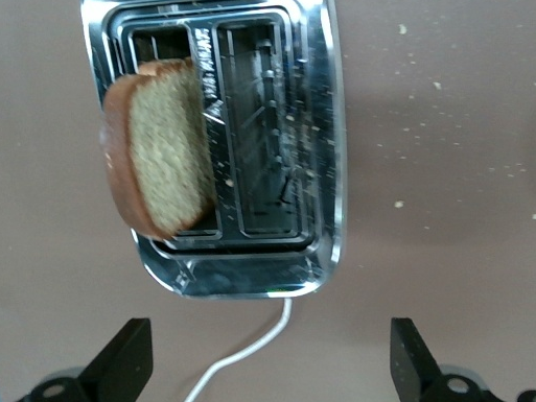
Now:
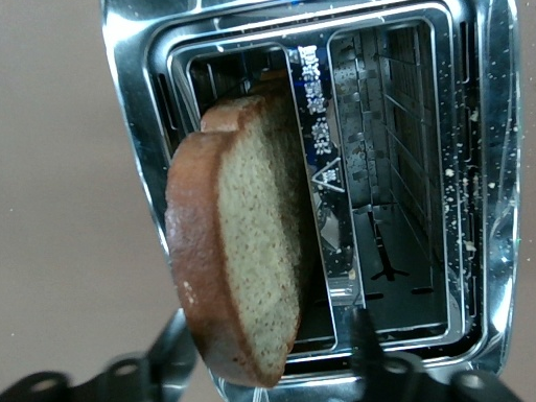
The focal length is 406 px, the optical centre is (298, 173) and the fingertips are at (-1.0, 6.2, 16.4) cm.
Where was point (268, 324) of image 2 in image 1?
[164, 200]
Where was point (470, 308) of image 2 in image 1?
[307, 217]
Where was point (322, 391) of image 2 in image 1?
[211, 267]
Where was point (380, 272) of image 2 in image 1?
[272, 201]
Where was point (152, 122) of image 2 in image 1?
[106, 68]
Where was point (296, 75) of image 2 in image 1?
[195, 46]
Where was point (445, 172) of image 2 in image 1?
[286, 117]
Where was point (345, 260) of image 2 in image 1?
[224, 171]
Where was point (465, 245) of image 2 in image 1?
[305, 171]
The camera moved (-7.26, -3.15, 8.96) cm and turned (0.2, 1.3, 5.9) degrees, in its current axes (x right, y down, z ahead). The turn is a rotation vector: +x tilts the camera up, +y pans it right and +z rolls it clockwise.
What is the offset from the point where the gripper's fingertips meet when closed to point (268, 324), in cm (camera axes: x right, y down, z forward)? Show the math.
Match in image 1: (164, 200)
Lens distortion: small
Without the rotation = (164, 200) rotated by (-0.2, -1.3, -5.9) degrees = (157, 216)
Disparity in x = 157 - 268 = -111 px
Pixels from centre = 157 - 298 = -141 px
Depth = (focal length * move right - pixels from centre * move ahead) / disparity = (406 * (-7.26) - (-141) * 8.96) / (-111) = (-2947.56 - (-1263.36)) / (-111) = -1684.2 / (-111) = 15.2 cm
Right of the camera = (x - centre x) * depth / focal length = (268 - 298) * 15.2 / 406 = -1.1 cm
Down from the camera = (y - centre y) * depth / focal length = (324 - 173) * 15.2 / 406 = 5.7 cm
Offset = (right, down, depth) - fingertips = (-1.1, 5.7, 15.2) - (-1.0, 6.2, 16.4) = (-0.1, -0.5, -1.2) cm
Would the fingertips close on that exact spot? yes
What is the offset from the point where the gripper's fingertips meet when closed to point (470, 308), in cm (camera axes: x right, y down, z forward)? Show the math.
Match in image 1: (307, 217)
Lens distortion: small
Without the rotation = (307, 217) rotated by (-0.2, -1.3, -5.9) degrees = (302, 218)
Disparity in x = 302 - 470 = -168 px
Pixels from centre = 302 - 298 = 4 px
Depth = (focal length * move right - pixels from centre * move ahead) / disparity = (406 * (-7.26) - 4 * 8.96) / (-168) = (-2947.56 - 35.84) / (-168) = -2983.4 / (-168) = 17.8 cm
Right of the camera = (x - centre x) * depth / focal length = (470 - 298) * 17.8 / 406 = 7.5 cm
Down from the camera = (y - centre y) * depth / focal length = (308 - 173) * 17.8 / 406 = 5.9 cm
Offset = (right, down, depth) - fingertips = (7.5, 5.9, 17.8) - (-1.0, 6.2, 16.4) = (8.5, -0.3, 1.4) cm
Would the fingertips close on that exact spot? no
